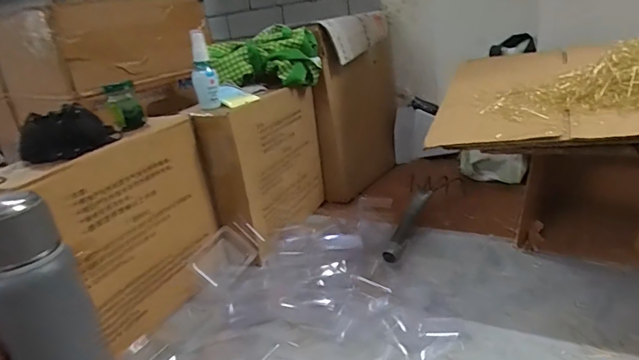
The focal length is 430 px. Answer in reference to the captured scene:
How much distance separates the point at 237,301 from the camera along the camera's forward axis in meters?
0.660

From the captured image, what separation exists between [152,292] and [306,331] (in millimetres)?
230

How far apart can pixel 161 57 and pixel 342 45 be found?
14.64 inches

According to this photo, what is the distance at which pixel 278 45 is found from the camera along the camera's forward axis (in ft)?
2.649

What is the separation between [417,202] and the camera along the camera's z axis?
0.821 meters

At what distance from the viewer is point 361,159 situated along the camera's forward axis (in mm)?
995

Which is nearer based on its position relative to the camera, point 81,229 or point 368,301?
point 81,229

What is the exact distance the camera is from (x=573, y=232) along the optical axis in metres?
0.699

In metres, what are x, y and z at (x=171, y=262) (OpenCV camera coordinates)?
(-0.221, 0.123, 0.650)

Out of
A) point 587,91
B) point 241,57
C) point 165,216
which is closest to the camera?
point 587,91

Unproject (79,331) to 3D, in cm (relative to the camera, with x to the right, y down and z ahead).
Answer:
(-25.0, 15.8, 45.2)

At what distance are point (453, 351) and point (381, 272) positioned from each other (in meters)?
0.186

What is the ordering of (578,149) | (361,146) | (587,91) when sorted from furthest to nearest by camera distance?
(361,146) > (587,91) > (578,149)

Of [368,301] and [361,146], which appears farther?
[361,146]

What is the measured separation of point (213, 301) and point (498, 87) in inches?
21.83

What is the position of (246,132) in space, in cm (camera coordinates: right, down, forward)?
(-11.9, -7.8, 70.9)

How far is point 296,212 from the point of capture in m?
0.874

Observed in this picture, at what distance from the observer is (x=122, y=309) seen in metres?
0.584

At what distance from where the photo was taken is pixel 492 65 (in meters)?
0.766

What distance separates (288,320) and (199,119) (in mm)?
336

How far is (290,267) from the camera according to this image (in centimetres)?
67.4

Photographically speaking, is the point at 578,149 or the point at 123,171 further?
the point at 123,171

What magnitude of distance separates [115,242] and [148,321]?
0.453 ft
